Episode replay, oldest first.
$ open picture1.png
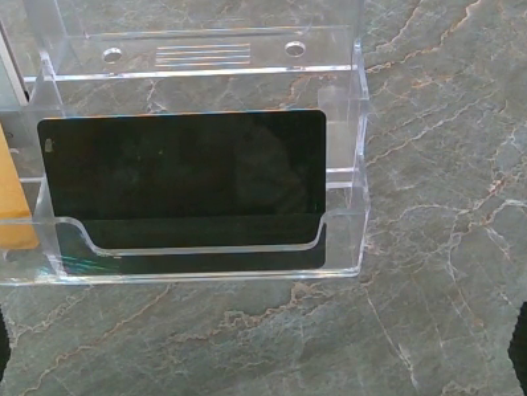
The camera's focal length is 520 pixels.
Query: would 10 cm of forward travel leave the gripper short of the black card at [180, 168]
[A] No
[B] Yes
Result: [A] No
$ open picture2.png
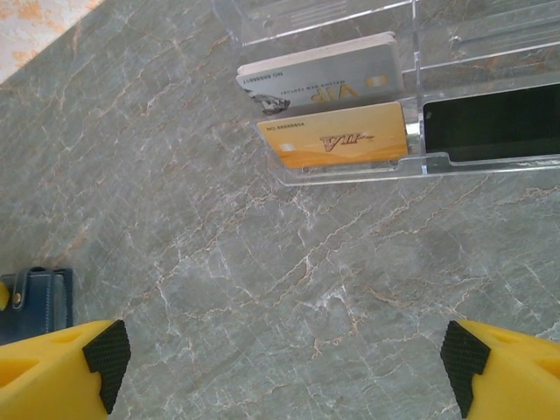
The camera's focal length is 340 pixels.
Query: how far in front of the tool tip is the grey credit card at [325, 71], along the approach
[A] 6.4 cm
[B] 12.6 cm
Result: [B] 12.6 cm
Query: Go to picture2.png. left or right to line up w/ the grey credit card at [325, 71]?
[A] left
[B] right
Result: [B] right
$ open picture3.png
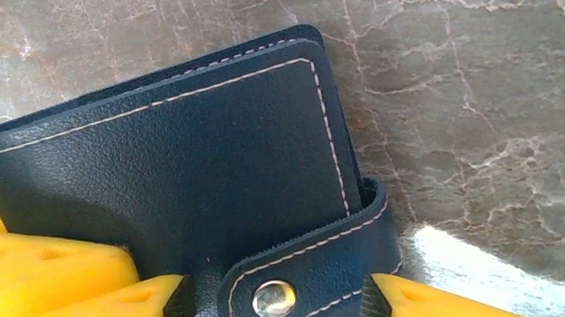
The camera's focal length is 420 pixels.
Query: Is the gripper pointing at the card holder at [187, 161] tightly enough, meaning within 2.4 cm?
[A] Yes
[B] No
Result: [B] No
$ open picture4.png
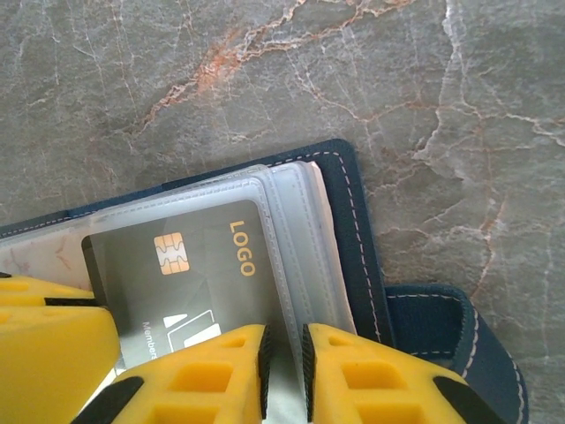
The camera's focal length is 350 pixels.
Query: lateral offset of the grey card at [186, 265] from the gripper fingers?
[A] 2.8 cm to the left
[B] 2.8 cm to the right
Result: [A] 2.8 cm to the left
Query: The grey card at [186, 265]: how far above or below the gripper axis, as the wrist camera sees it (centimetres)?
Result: 1.7 cm up.
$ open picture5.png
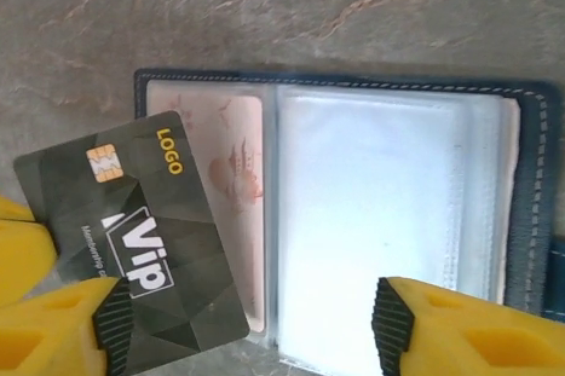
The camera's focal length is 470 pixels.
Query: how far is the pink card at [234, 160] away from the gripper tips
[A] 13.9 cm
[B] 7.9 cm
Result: [B] 7.9 cm
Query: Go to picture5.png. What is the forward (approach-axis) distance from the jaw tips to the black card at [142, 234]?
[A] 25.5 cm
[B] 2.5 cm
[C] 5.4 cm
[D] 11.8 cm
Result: [C] 5.4 cm
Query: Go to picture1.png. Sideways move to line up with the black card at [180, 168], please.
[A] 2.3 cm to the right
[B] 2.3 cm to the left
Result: [B] 2.3 cm to the left
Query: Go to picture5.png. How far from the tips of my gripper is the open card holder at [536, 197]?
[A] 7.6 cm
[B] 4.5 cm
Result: [A] 7.6 cm
